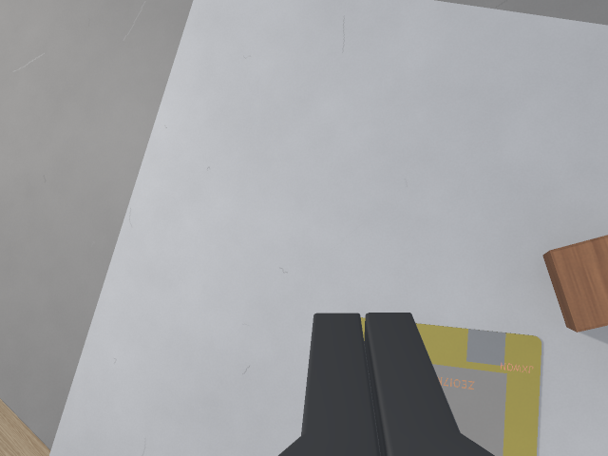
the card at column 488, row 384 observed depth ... 22.7 cm
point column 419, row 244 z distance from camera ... 24.4 cm
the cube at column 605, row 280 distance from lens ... 19.0 cm
